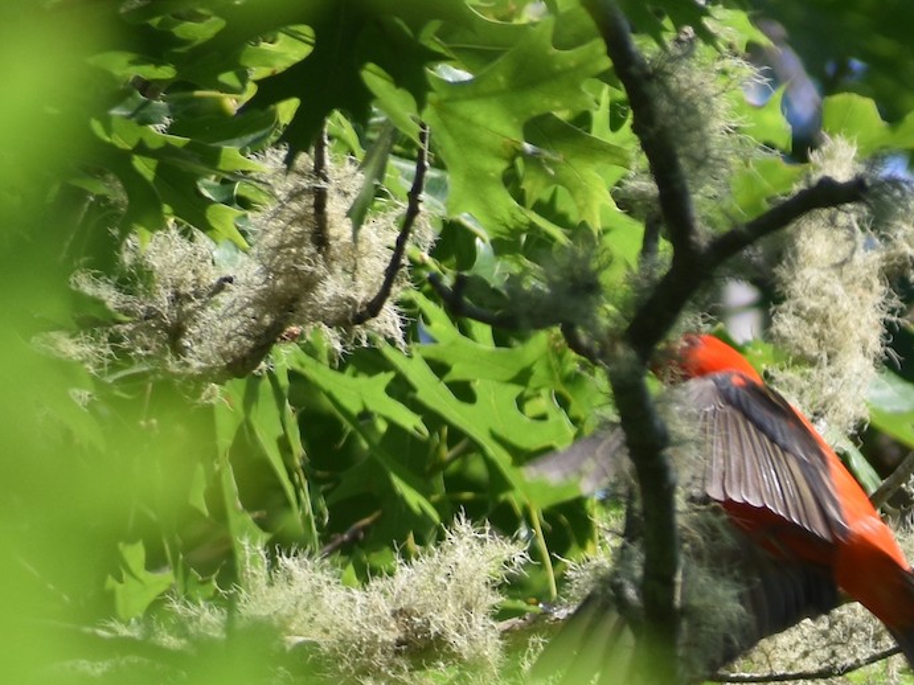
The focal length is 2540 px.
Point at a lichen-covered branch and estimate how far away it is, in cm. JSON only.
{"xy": [404, 230], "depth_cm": 104.1}
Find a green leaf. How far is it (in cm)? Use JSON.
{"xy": [503, 117], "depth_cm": 104.1}
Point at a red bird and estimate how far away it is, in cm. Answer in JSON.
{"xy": [791, 515], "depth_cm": 103.6}
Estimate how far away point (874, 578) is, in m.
1.068
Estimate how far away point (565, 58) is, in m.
1.027
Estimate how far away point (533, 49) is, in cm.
102.1
